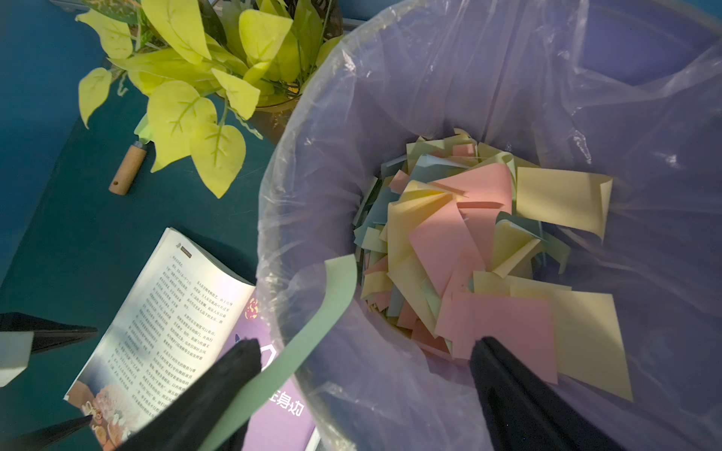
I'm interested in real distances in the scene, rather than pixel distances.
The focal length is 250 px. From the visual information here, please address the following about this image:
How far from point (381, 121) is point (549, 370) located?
8.07 inches

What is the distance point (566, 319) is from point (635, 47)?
159 millimetres

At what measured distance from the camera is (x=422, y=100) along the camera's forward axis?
194 mm

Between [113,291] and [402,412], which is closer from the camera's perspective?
[402,412]

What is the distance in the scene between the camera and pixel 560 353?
177 mm

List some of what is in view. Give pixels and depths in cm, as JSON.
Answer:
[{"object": "lined purple bin", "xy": [390, 97], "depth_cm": 17.1}]

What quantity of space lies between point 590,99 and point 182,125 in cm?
27.5

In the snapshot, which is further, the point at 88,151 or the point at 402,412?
the point at 88,151

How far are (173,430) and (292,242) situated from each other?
0.070m

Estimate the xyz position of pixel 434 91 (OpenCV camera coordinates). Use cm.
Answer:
(5.6, -8.7, 19.1)

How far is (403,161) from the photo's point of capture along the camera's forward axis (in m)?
0.260

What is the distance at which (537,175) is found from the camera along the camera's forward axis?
228mm

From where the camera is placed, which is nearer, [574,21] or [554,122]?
[574,21]

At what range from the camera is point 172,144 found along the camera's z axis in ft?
0.592

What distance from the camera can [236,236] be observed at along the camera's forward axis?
404mm

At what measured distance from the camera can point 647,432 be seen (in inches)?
4.90

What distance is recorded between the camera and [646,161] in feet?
0.542

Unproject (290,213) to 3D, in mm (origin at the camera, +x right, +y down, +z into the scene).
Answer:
(-33, -1, 121)
